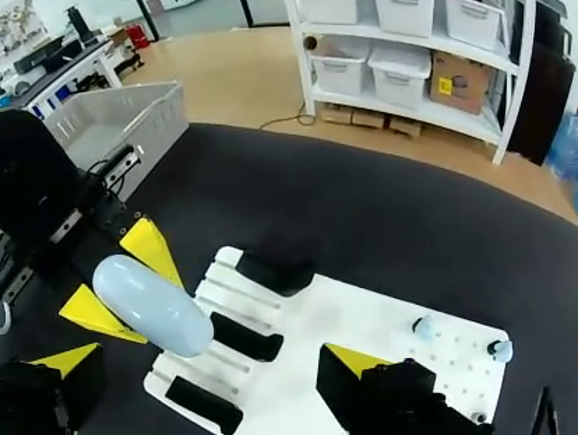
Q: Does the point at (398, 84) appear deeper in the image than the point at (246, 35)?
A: no
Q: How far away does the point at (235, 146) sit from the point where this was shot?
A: About 0.39 m.
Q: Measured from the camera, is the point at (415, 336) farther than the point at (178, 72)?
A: no
